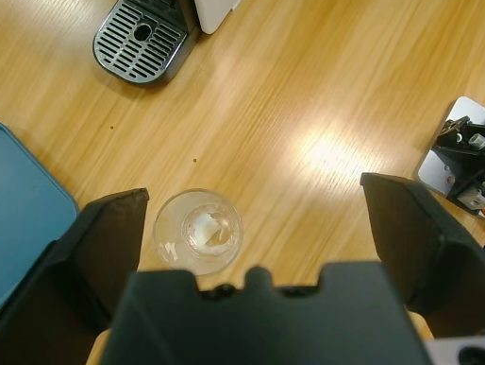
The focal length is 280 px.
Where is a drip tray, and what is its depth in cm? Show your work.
Pixel: (136, 44)
Endpoints: (102, 25), (169, 65)
Size in the image = √((169 − 102)² + (65 − 25)²) = 78 px
Actual size ≈ 8.2 cm
Depth = focal length × actual size ÷ size in the image = 280 × 8.2 ÷ 78 = 29.4 cm
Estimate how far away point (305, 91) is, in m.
0.317
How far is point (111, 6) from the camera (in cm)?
31.6
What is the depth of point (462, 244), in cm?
7.0
